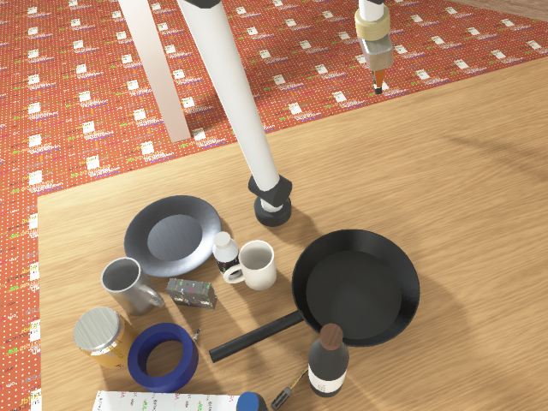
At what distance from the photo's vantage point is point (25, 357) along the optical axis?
1.712 m

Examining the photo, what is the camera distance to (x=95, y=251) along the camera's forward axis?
92.0 cm

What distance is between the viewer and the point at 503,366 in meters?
0.717

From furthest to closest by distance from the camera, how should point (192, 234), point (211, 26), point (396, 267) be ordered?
point (192, 234)
point (396, 267)
point (211, 26)

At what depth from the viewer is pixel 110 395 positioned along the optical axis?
0.734 m

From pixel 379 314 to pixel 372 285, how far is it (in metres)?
0.060

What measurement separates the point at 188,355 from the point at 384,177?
1.885ft

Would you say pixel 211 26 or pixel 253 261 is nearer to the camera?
pixel 211 26

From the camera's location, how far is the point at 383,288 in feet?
2.674

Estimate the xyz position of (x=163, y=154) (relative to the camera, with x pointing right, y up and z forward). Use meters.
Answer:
(-0.579, 0.270, 2.297)

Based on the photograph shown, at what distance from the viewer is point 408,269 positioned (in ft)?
2.633

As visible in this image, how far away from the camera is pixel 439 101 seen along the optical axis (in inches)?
44.20

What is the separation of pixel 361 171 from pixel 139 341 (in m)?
0.594

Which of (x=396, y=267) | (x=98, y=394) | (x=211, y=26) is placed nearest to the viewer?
(x=211, y=26)

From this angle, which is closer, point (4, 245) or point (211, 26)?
point (211, 26)

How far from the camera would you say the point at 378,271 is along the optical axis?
83.8cm

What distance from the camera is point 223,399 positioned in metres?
0.714

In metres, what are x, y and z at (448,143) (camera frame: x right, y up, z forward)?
(0.438, 0.156, 1.031)

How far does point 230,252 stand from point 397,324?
0.333 metres

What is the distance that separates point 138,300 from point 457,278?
0.611 meters

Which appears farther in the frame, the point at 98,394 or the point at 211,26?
the point at 98,394

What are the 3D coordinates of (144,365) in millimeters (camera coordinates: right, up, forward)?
(-225, -279, 761)

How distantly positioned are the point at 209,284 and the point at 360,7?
609 mm
